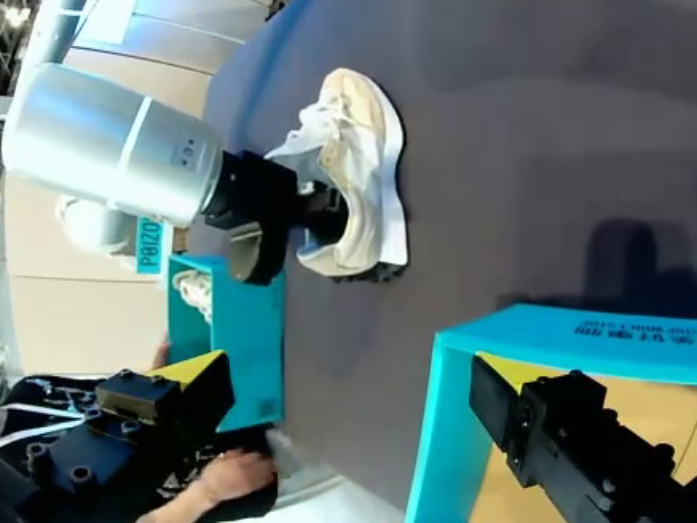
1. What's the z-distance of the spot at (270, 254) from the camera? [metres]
About 0.292 m from the camera.
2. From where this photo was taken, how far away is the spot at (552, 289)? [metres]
Depth: 0.271 m.
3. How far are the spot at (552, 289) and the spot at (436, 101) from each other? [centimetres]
Best guess: 25.2 cm.
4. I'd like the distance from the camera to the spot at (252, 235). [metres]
Roughly 0.295 m.
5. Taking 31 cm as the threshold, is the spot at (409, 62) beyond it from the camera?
Yes
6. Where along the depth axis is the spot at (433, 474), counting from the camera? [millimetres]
I'd estimate 219 mm.
